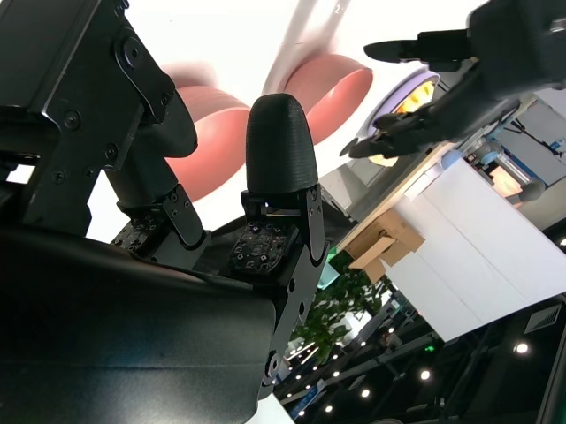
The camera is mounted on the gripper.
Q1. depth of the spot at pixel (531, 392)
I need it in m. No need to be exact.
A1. around 2.9 meters

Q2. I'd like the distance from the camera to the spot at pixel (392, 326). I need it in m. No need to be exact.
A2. around 4.6 meters

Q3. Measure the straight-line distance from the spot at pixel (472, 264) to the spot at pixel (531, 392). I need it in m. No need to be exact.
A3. around 1.6 meters

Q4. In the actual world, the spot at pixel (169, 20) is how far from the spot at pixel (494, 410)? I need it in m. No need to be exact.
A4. around 3.9 meters

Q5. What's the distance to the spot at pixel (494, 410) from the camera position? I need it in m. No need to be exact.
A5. around 3.1 meters

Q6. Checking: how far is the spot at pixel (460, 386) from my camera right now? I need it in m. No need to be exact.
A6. around 3.6 meters

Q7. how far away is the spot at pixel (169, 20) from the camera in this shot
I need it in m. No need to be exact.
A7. around 0.2 meters

